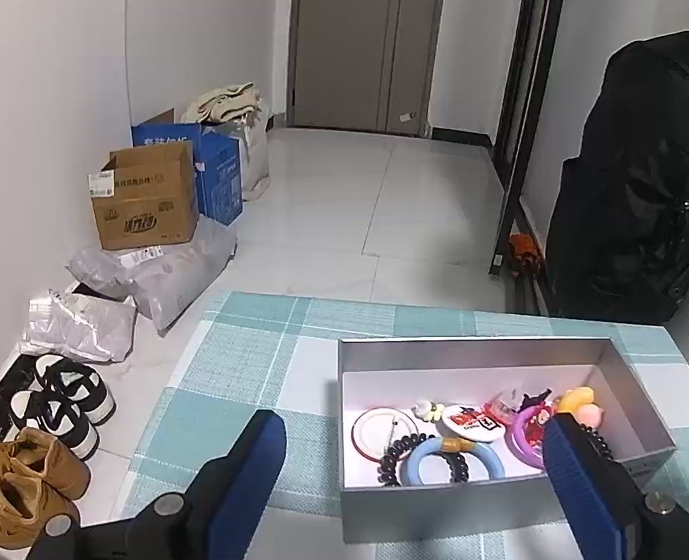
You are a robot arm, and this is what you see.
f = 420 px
Please identify which of pixel (296,109) and pixel (292,442) is nearest the camera.

pixel (292,442)

What's the distance to pixel (472,484) from the camera position in inches? Digits only.

6.1

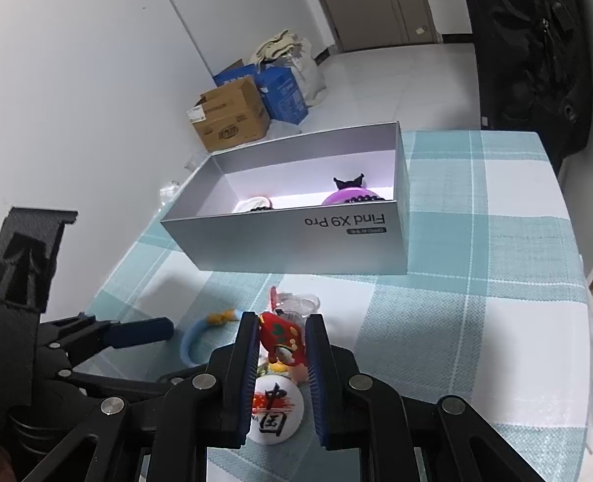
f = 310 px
Please identify which of pixel (182,71) and pixel (174,400) is nearest the camera.

pixel (174,400)

What's the distance to pixel (419,110) from the camera position in inches? Digits only.

45.7

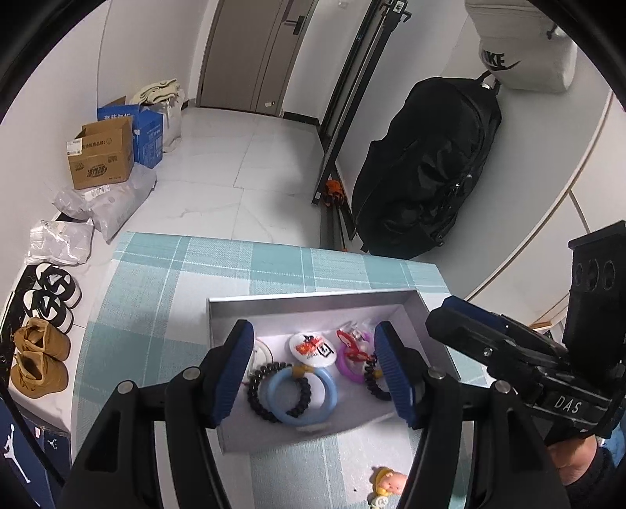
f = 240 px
Please identify which of pixel (500,343) and pixel (152,394) is nearest the camera.

pixel (152,394)

What's the distance to pixel (365,431) from the camera position in inches? Digits only.

6.6

